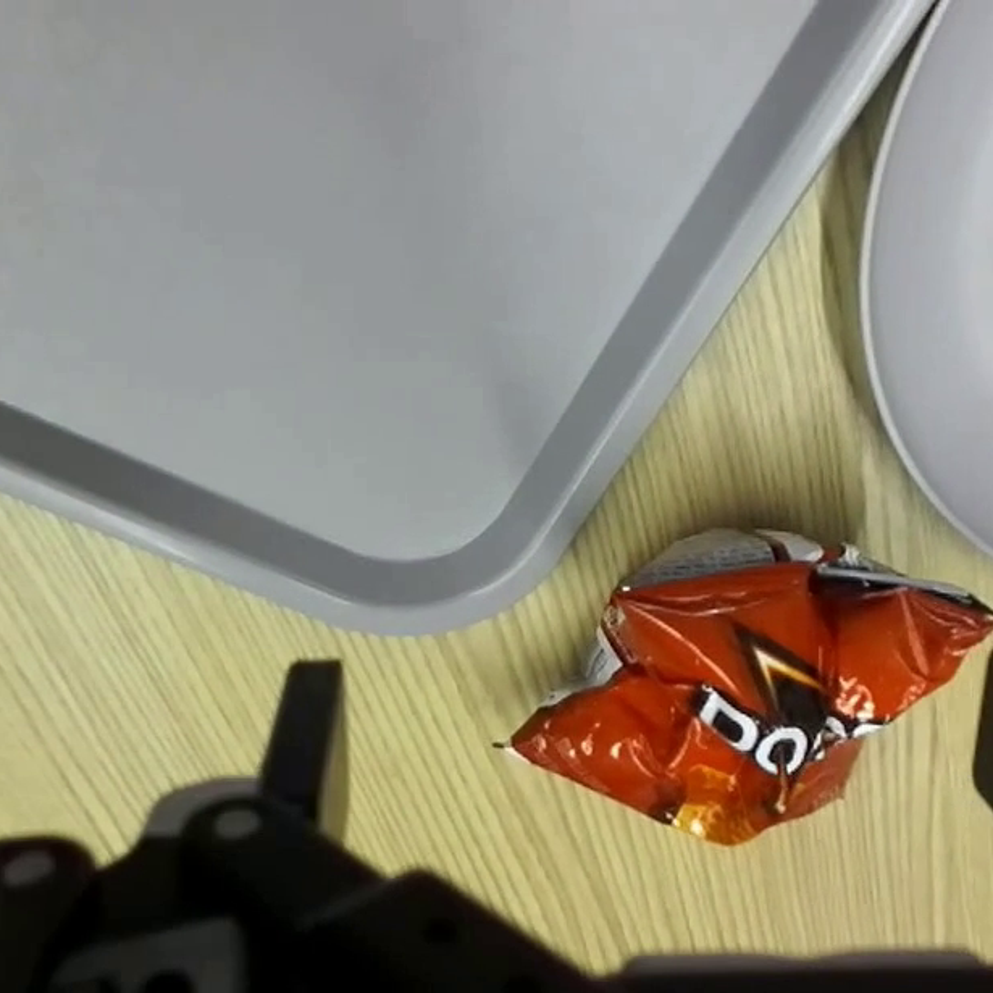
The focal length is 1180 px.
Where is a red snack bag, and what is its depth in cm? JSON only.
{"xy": [772, 643], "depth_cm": 31.7}
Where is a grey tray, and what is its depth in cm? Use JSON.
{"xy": [255, 268], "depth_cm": 33.1}
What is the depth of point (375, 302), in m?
0.336
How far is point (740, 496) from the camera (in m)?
0.374
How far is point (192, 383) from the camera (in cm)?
35.0
